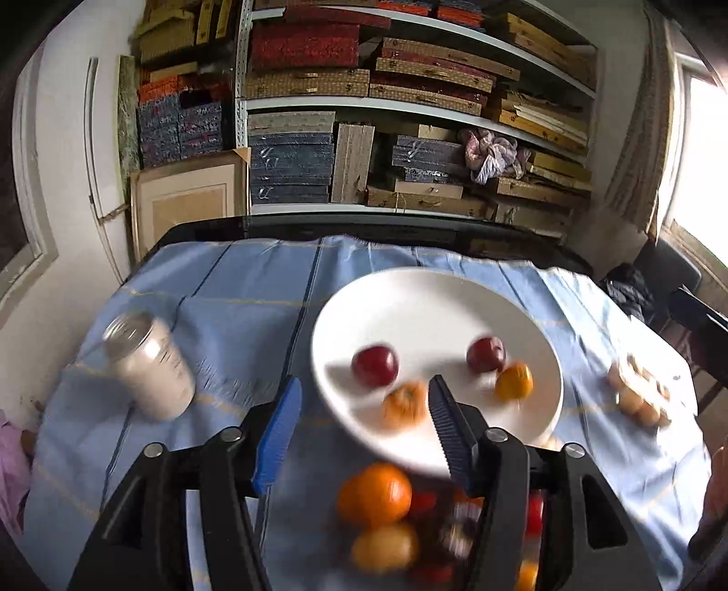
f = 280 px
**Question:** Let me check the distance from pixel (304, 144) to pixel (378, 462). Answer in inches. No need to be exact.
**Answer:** 49 inches

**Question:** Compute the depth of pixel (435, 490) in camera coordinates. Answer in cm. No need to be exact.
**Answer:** 18 centimetres

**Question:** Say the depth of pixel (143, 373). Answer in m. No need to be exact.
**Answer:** 0.16 metres

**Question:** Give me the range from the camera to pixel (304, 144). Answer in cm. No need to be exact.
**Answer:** 107 centimetres

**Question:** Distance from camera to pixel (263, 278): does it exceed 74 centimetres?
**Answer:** no

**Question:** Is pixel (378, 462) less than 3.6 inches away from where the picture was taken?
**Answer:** no

